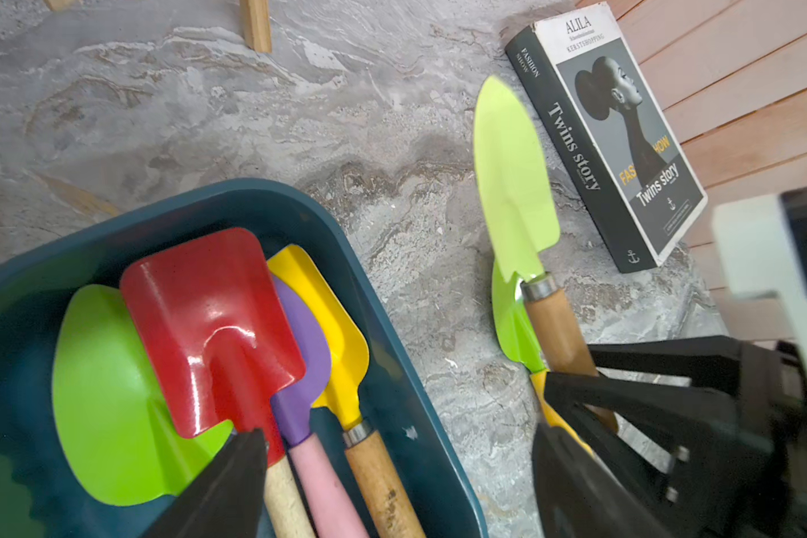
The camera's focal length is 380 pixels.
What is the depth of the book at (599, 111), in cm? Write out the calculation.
Physical size ~ 27.0 cm
Edge pixels: (550, 17), (671, 250)
Size in the image = sqrt((671 - 550)**2 + (250 - 17)**2) = 263 px
Distance = focal length * physical size / size in the image = 380 * 27.0 / 263 = 39.0 cm
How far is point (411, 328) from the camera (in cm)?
28.7
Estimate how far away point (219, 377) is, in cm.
20.3
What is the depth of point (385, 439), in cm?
24.2
